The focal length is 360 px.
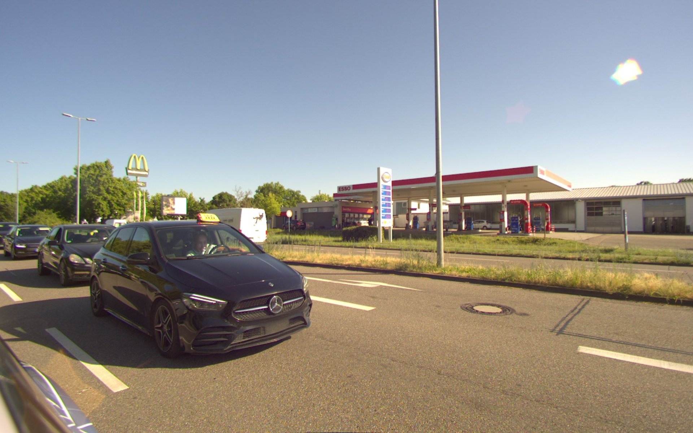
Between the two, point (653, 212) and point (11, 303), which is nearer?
point (11, 303)

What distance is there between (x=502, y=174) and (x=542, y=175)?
3189 millimetres

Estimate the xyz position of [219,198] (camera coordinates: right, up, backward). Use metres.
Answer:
(-24.45, 3.33, -72.61)

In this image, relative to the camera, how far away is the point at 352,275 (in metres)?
10.00

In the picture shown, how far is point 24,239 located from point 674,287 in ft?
70.3

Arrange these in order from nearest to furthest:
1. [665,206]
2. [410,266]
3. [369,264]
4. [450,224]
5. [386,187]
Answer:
1. [410,266]
2. [369,264]
3. [386,187]
4. [665,206]
5. [450,224]

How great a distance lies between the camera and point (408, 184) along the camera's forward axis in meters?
39.1

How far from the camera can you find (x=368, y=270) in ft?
34.2

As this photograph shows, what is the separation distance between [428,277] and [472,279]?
113 cm

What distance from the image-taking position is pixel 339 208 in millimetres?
54667

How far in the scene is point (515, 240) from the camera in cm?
2858

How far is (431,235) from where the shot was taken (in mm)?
34169

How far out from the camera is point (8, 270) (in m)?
12.3

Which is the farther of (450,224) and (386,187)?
(450,224)

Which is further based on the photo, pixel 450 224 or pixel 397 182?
pixel 450 224

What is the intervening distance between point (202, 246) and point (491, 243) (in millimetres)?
27640

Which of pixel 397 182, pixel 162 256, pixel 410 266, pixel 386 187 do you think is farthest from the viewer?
pixel 397 182

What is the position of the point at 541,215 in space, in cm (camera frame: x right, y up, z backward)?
(2303, -1, -4142)

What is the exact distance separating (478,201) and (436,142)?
52743 millimetres

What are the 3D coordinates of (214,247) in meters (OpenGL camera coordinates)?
(-2.11, -0.52, -6.01)

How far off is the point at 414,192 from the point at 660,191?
3034 centimetres

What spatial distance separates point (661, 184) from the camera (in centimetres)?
5073

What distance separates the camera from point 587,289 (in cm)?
709
